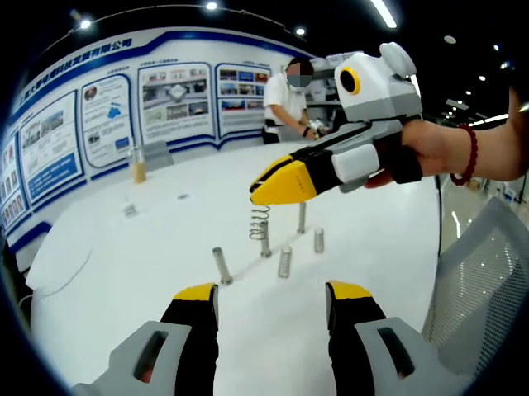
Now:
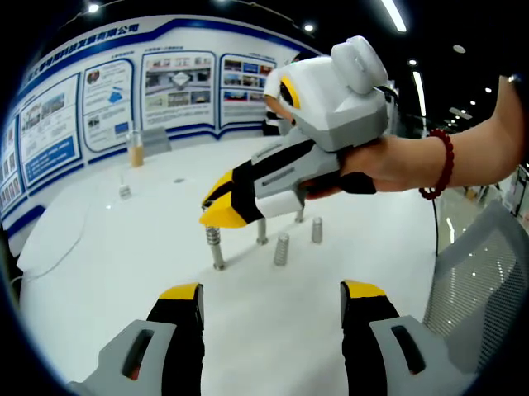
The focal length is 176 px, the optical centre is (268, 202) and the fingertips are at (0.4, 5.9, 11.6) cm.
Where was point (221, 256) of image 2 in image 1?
[228, 272]
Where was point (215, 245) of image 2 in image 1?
[221, 262]
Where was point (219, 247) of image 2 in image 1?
[225, 264]
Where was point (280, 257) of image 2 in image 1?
[284, 269]
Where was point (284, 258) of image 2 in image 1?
[287, 270]
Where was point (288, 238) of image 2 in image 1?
[291, 250]
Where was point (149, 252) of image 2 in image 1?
[158, 268]
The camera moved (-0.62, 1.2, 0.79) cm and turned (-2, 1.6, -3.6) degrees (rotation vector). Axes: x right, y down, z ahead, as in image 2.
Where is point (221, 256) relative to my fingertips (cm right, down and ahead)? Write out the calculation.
Match in image 1: (228, 272)
Lens distortion: small
Corrected for the turn = (228, 272) rotated by (2, -1.6, 3.6) degrees = (219, 263)
Disparity in y = 263 - 256 = 7 px, too small to triangulate
Depth ≈ 20.0 cm
Right of the camera ≈ -5.6 cm
Down from the camera ≈ 6.6 cm
Offset = (right, down, depth) - fingertips = (-5.6, 6.6, 20.0) - (0.4, 5.9, 11.6) = (-6.0, 0.7, 8.4) cm
Is that point where the fingertips would close? no
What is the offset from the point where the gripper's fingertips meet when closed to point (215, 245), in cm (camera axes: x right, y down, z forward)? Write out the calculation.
Match in image 1: (221, 262)
Lens distortion: small
Corrected for the turn = (221, 262) rotated by (2, -1.6, 3.6) degrees = (213, 252)
Disparity in y = 252 - 245 = 7 px, too small to triangulate
Depth ≈ 18.5 cm
Right of the camera ≈ -5.9 cm
Down from the camera ≈ 4.8 cm
Offset = (right, down, depth) - fingertips = (-5.9, 4.8, 18.5) - (0.4, 5.9, 11.6) = (-6.3, -1.1, 6.9) cm
Is that point where the fingertips would close? no
